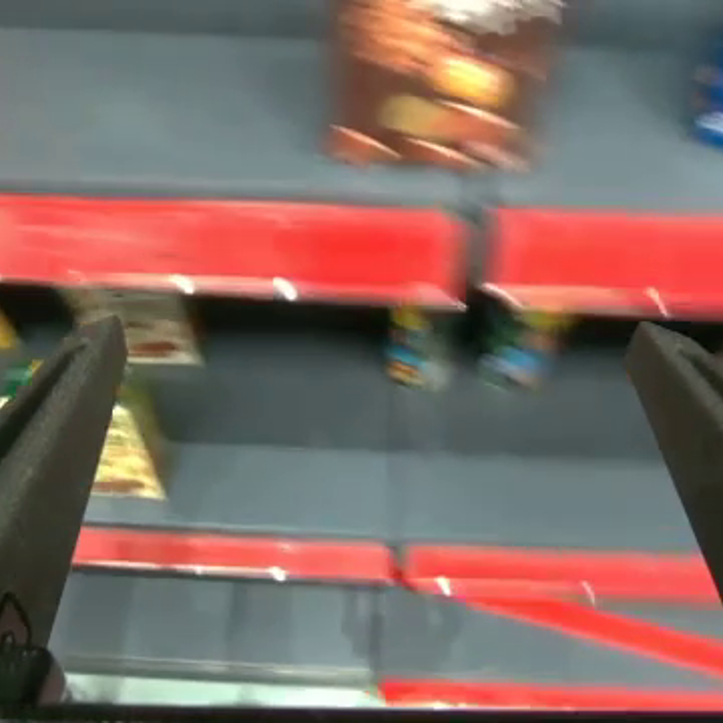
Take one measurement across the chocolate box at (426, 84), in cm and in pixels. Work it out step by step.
Physical span ≈ 8.8 cm
Edge pixels: (336, 84), (541, 84)
Span in the image = 541 − 336 = 205 px
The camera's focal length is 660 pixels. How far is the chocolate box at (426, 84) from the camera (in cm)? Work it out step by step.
Distance = focal length × physical span ÷ span in the image = 660 × 8.8 ÷ 205 = 28.3 cm
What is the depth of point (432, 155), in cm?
30.7
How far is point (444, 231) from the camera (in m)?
0.304
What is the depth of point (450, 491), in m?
0.622
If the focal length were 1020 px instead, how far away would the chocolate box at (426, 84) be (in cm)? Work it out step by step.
Distance = focal length × physical span ÷ span in the image = 1020 × 8.8 ÷ 205 = 43.8 cm
